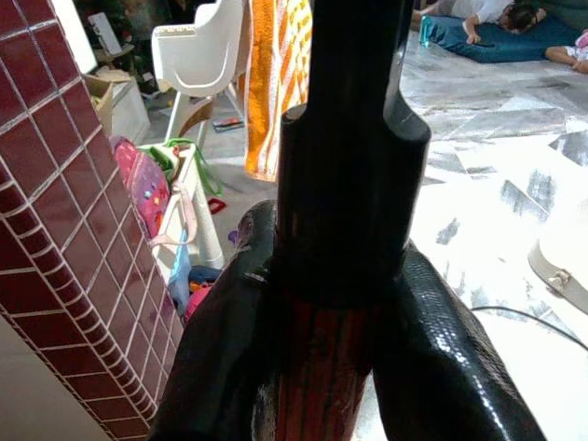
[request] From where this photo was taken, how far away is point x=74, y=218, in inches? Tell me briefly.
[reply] The z-distance from the camera to point x=74, y=218 is 13.2 in.
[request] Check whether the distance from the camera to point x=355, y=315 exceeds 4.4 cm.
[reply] yes
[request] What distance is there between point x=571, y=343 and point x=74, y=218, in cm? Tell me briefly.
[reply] The straight-line distance between point x=571, y=343 and point x=74, y=218 is 104.1 cm.
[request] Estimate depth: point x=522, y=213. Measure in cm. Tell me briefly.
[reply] Seen from the camera, point x=522, y=213 lies at a depth of 123.8 cm.
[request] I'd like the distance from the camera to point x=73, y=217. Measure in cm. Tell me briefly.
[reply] The camera sees point x=73, y=217 at a depth of 33.5 cm.
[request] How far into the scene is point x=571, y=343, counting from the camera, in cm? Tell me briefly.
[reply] From the viewpoint of this photo, point x=571, y=343 is 87.6 cm away.
